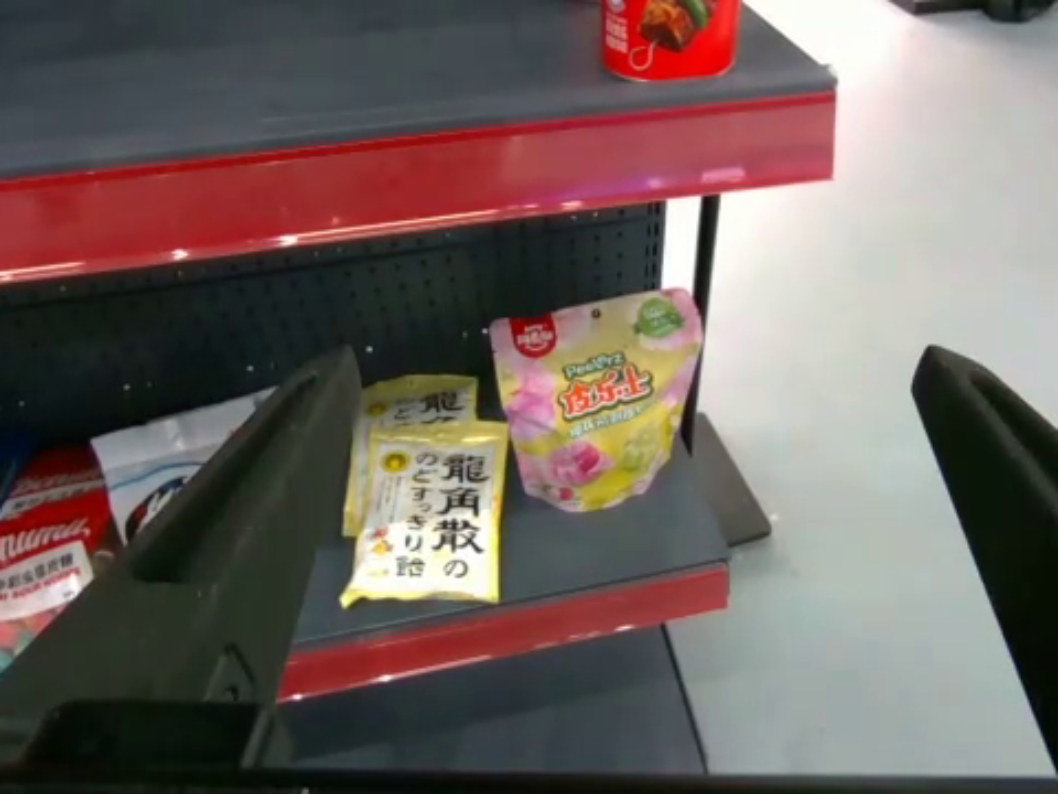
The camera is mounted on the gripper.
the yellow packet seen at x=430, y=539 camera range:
62.8 centimeters
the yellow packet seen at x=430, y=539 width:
11.9 centimeters
